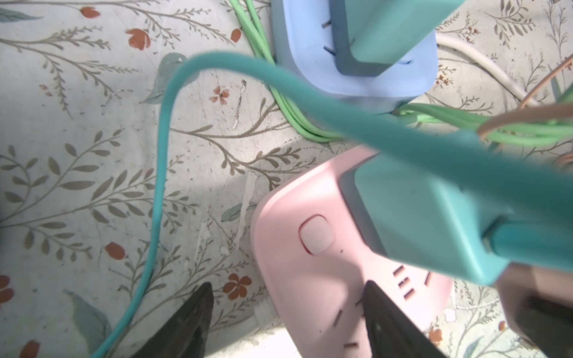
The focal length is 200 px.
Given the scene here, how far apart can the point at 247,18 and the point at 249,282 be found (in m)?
0.15

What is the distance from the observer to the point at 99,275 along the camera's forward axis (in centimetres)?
9.7

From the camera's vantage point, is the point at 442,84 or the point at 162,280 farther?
the point at 442,84

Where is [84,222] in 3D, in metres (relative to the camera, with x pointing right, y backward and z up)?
(-0.098, -0.097, -0.020)

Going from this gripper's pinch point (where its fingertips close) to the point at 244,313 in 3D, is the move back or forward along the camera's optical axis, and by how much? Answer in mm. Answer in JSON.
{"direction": "forward", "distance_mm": 18}

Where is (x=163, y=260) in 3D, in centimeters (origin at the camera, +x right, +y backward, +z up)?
(-6.3, -10.4, -4.0)

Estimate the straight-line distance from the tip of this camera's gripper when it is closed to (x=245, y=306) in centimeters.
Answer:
3.3

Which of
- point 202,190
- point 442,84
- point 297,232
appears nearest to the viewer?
point 297,232

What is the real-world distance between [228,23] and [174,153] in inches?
3.17

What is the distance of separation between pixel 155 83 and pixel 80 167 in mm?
54

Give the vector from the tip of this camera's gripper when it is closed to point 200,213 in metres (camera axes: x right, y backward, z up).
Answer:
(-0.047, -0.016, 0.033)

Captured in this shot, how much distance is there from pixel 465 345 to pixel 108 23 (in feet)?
0.98

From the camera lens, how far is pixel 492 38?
183 mm

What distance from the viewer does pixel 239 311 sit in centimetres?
11.1

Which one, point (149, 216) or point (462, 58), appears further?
point (462, 58)

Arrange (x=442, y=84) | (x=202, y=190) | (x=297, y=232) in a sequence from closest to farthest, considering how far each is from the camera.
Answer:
(x=297, y=232), (x=202, y=190), (x=442, y=84)

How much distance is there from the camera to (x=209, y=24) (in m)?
0.12

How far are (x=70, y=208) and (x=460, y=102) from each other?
0.27m

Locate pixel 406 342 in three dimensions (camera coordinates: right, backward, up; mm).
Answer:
(37, -63, -48)

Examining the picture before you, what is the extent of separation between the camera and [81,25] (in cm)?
10.3

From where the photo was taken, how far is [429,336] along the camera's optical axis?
14.1 cm

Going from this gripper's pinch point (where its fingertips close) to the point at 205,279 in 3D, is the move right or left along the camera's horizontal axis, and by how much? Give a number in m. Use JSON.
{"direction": "left", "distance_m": 0.043}

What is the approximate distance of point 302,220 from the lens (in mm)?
92

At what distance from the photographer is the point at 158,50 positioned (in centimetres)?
11.2

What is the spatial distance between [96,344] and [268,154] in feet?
0.39

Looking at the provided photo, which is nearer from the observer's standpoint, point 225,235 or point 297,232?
point 297,232

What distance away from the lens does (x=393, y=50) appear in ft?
0.28
